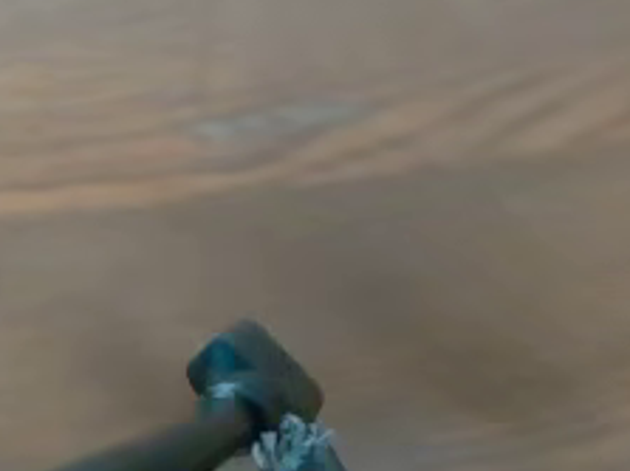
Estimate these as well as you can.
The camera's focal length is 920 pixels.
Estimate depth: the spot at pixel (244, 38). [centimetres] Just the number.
50.6

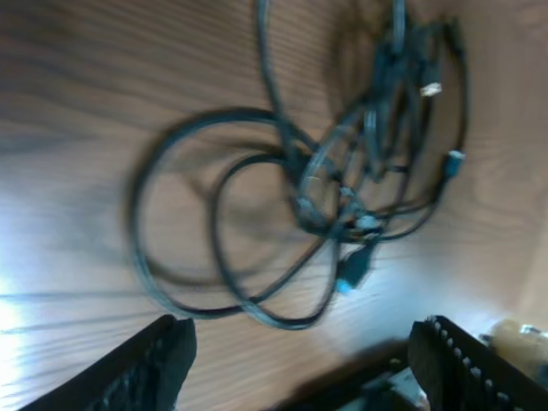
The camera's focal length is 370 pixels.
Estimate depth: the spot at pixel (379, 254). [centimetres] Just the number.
33.5

